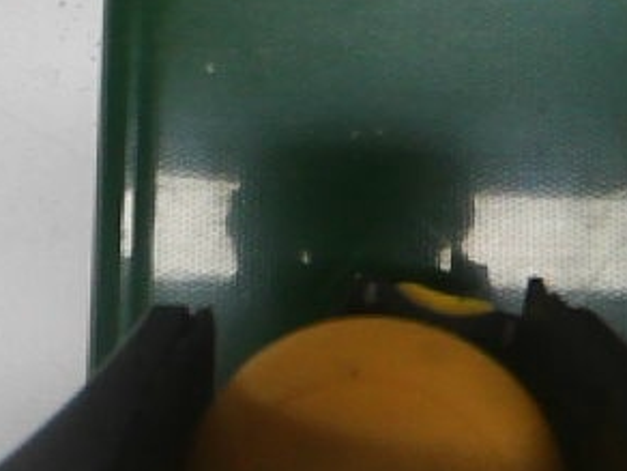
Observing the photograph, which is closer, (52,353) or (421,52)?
(421,52)

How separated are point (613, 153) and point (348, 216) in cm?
4.6

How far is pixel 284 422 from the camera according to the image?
10.7 cm

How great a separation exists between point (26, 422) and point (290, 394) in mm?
159

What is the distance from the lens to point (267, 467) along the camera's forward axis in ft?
0.346

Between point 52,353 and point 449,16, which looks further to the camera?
point 52,353

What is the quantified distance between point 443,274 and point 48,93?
118mm

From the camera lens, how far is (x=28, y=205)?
0.250 meters

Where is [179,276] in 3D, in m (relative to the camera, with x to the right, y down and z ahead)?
(-0.022, 0.007, 0.181)

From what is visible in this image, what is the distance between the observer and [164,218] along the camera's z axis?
0.181m

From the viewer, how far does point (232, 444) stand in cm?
10.7

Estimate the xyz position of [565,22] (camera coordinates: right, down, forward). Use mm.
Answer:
(43, -36, 175)

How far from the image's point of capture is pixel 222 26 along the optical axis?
0.178 metres

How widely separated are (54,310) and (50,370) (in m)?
0.014

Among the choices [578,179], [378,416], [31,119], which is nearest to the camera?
[378,416]

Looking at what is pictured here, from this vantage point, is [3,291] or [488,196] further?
[3,291]

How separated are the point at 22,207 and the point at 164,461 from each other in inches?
6.51

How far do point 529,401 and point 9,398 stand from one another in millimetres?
170

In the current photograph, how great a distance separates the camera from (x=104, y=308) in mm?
183

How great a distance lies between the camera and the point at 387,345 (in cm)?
11.0

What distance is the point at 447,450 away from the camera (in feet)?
0.343

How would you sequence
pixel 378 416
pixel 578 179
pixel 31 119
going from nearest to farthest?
pixel 378 416 < pixel 578 179 < pixel 31 119

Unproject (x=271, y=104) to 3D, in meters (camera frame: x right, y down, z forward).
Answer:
(-0.007, -0.022, 0.178)
